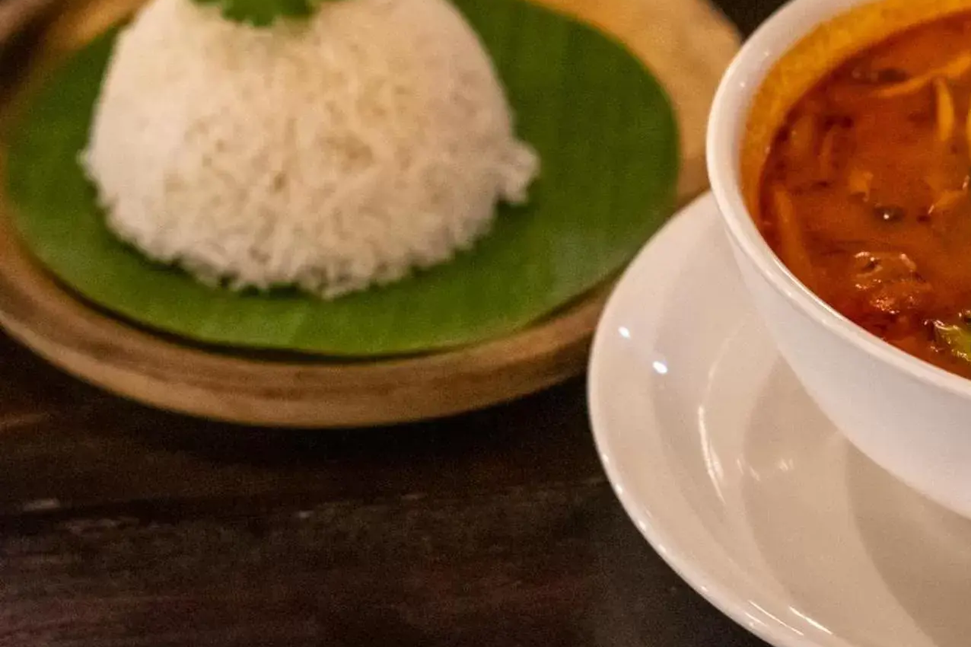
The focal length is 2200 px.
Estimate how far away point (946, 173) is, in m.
0.418
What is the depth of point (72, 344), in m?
0.443
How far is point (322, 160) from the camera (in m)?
0.516
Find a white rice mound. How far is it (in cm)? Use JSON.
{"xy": [304, 138], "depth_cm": 51.6}
